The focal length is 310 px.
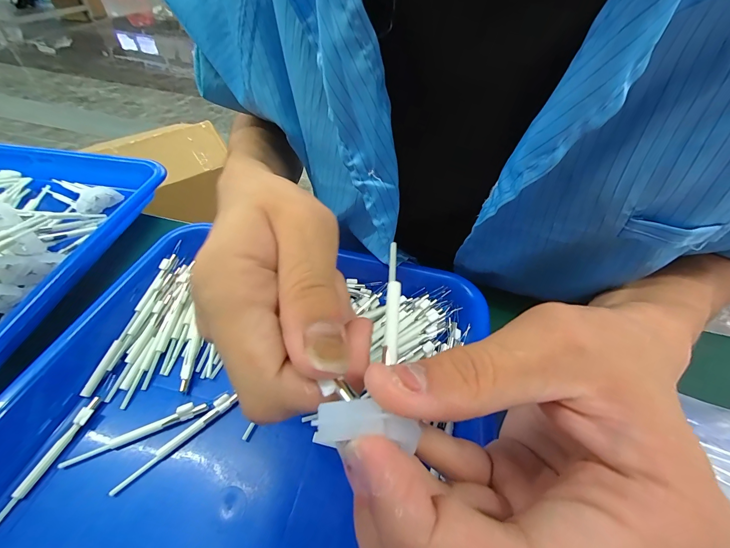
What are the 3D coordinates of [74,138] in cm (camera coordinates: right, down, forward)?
(-148.7, -69.5, 156.9)

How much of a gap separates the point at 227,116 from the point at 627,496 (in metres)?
2.318

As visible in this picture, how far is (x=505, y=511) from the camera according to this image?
3.87 inches

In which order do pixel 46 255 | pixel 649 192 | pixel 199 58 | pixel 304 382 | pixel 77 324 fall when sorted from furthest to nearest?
pixel 199 58
pixel 46 255
pixel 77 324
pixel 649 192
pixel 304 382

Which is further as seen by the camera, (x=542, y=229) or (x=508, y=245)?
(x=508, y=245)

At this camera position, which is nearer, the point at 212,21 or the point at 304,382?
the point at 304,382

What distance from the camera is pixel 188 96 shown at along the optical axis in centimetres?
199.8

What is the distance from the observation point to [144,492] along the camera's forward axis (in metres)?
0.155

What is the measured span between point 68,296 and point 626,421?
324 mm

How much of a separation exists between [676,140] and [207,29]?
0.291 metres

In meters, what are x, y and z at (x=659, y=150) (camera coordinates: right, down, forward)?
(0.130, -0.054, 0.136)

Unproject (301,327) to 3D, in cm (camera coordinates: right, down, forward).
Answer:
(-1.9, 1.6, 9.3)

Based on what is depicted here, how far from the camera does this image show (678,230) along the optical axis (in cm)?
14.7

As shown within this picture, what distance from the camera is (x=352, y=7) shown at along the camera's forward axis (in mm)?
130

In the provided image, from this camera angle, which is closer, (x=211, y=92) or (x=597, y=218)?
(x=597, y=218)

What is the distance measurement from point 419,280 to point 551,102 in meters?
0.139

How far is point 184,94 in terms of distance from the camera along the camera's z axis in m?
2.003

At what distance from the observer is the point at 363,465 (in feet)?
0.231

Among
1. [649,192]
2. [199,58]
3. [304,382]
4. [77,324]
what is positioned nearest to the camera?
[304,382]

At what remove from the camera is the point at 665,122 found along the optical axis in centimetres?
13.0

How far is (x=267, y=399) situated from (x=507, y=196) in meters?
0.145

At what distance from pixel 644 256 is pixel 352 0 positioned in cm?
19.0

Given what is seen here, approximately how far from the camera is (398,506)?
66 millimetres
